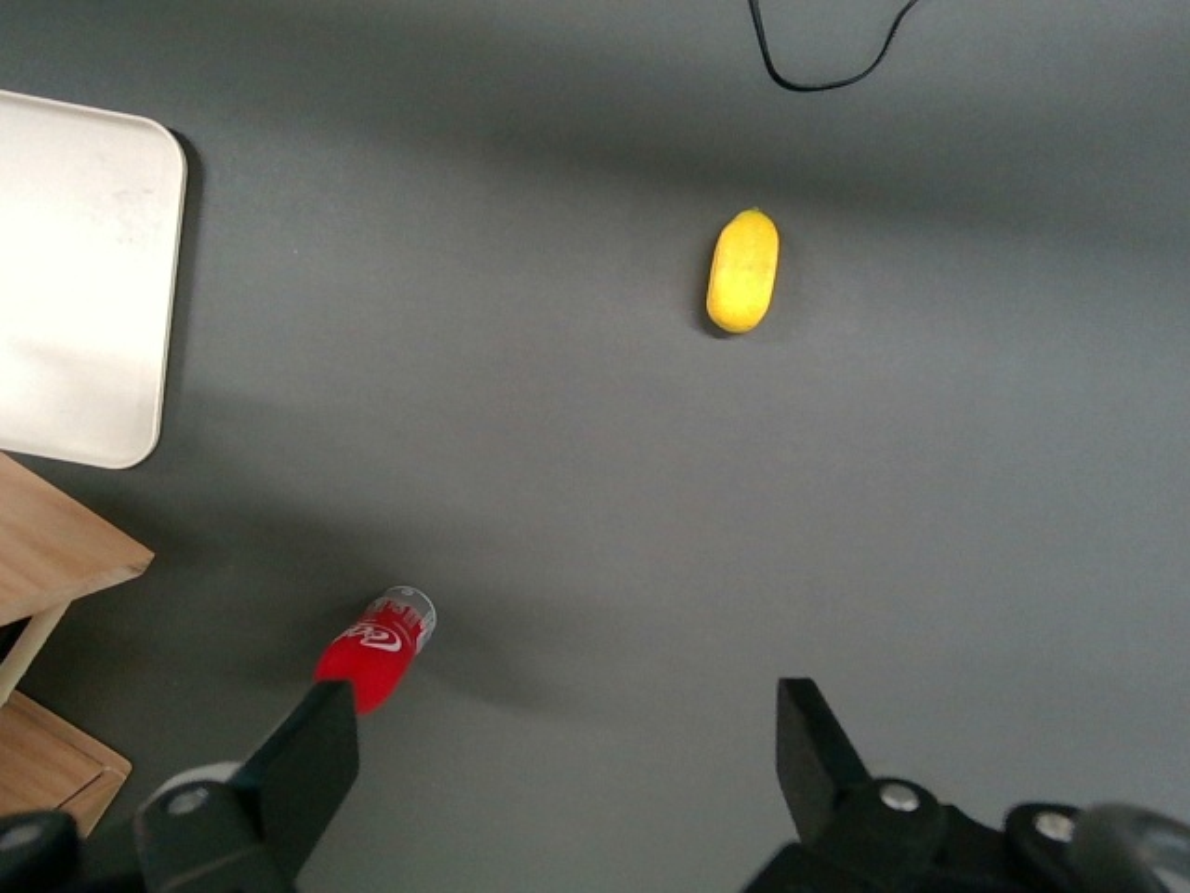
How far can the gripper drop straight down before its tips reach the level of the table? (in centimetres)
About 42.0 cm.
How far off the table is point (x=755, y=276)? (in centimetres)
About 4.9 cm.
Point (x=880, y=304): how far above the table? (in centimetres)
About 0.0 cm.
